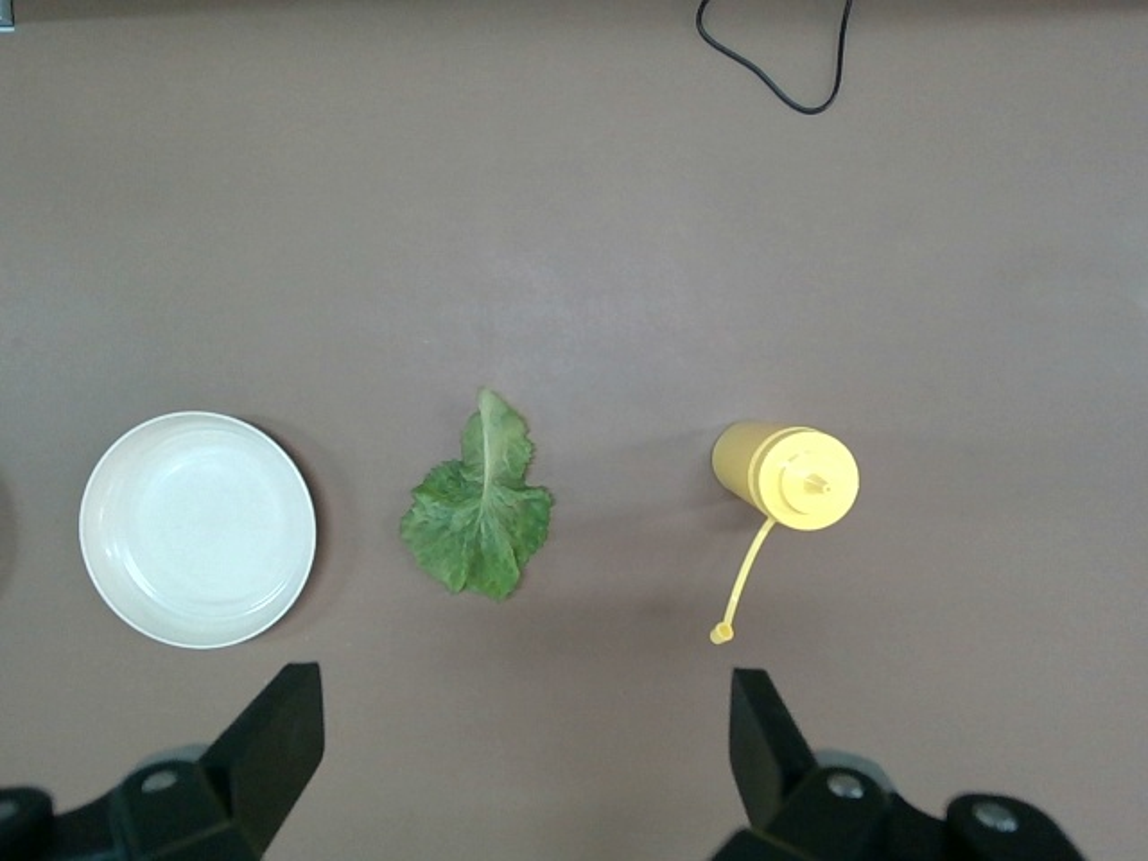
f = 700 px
### Need depth of the yellow squeeze bottle at (795,474) from the camera. Report lengths in centimeters. Digits only.
41.7

### Teleop here, how wide is the green lettuce leaf at (476,521) so I can set the jaws in centimeters? Digits only.
11.0

